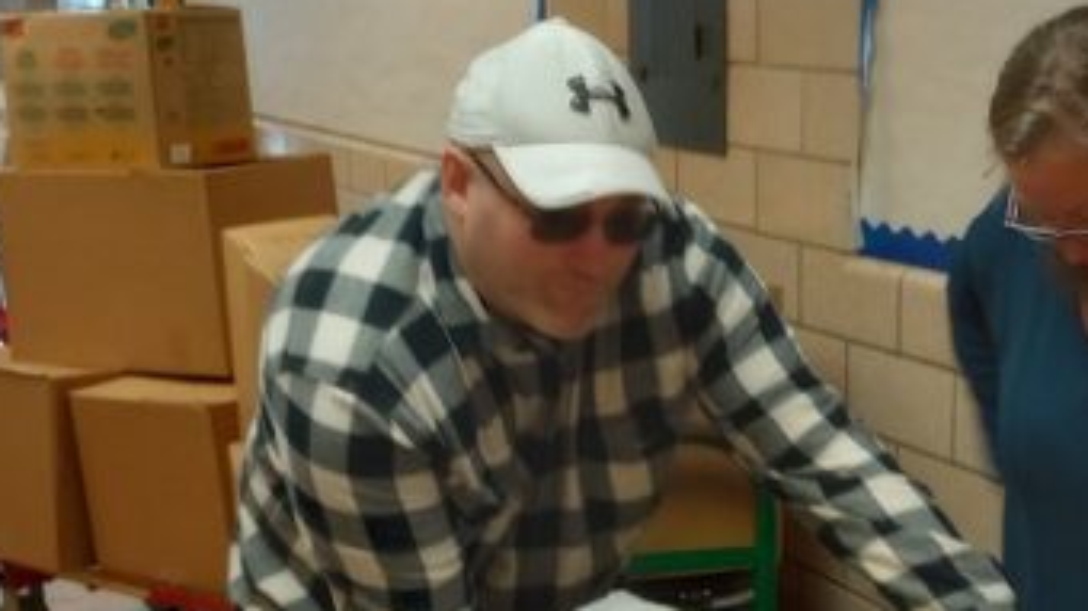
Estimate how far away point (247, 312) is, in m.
3.135
